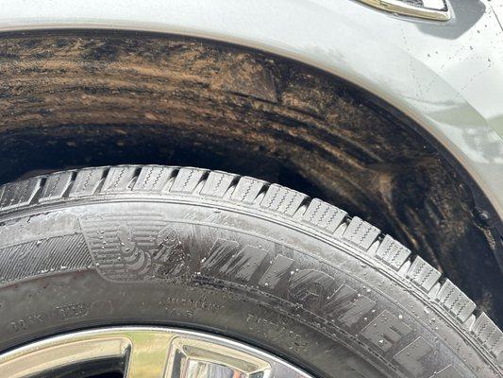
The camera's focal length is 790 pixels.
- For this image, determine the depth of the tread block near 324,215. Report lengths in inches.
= 26.2
